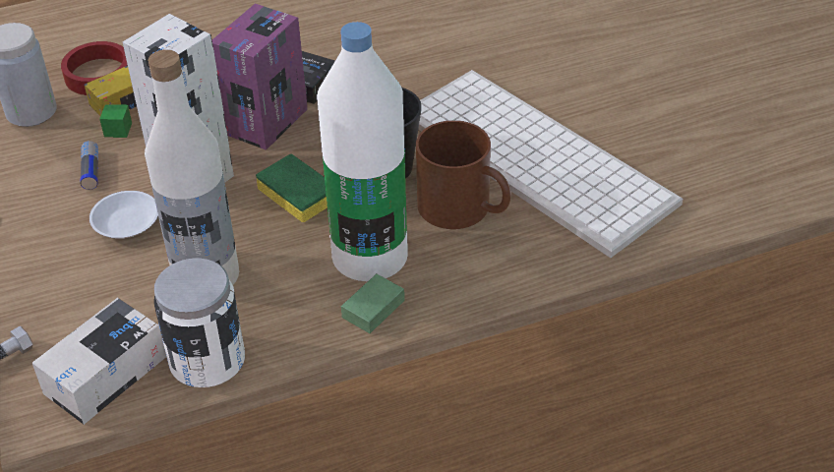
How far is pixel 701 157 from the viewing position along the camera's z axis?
1.53 metres

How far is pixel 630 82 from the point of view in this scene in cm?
164.8

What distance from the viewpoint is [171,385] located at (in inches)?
50.60

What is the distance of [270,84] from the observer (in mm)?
1512

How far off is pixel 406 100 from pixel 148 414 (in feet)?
1.63

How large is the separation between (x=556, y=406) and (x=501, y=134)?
2.924ft

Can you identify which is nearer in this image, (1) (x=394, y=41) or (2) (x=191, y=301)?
(2) (x=191, y=301)

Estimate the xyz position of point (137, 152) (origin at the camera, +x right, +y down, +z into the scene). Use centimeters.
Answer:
(-35.6, -10.6, 155.9)

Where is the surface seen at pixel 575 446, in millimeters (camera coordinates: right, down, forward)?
(290, 385, 2234)

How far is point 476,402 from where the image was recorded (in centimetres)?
231.0

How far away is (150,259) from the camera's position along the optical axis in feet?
4.66

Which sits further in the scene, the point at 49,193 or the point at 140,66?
the point at 49,193

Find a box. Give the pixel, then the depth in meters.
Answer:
(373, 303), 1.337 meters

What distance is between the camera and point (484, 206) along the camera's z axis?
1439 millimetres

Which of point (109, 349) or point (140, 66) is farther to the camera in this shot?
point (140, 66)

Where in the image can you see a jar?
(24, 77)

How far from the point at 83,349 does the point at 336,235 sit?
298 millimetres

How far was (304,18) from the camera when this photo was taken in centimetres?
177.0

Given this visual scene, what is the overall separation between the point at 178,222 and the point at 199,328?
0.14 metres
